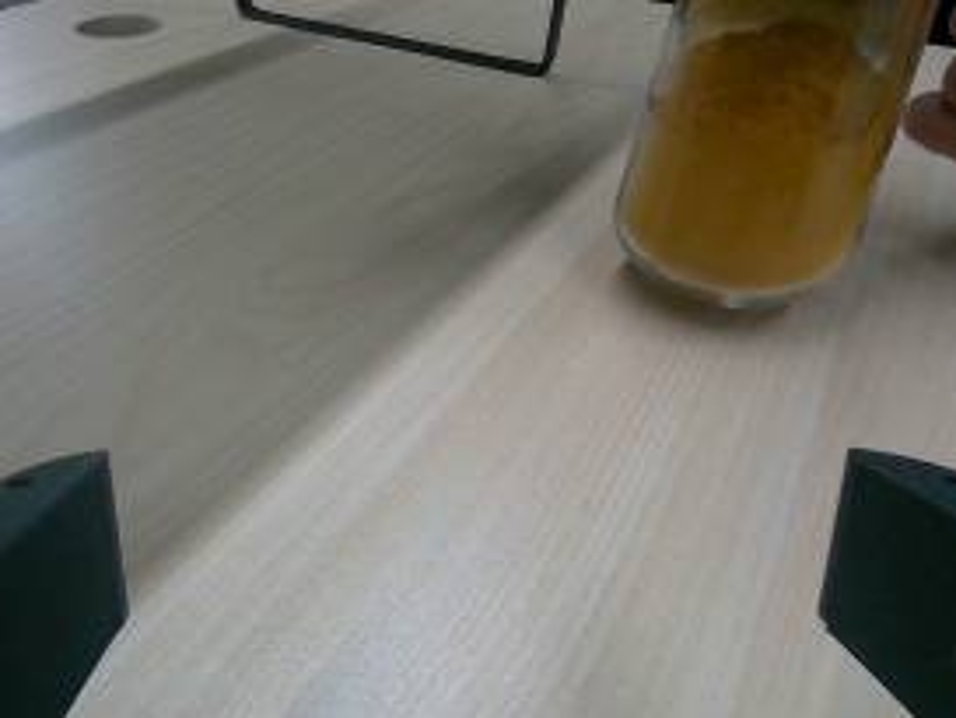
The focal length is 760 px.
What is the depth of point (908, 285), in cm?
29.9
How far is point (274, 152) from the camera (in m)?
0.37
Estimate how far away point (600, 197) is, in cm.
34.7
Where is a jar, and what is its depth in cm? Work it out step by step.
Position in the image: (765, 148)
Edges: (653, 80), (880, 171)
Span in pixels = √((880 - 653)² + (171 - 80)²) = 245 px
Actual span ≈ 7.5 cm
Depth = focal length × actual span / span in pixels = 760 × 7.5 / 245 = 23.3 cm
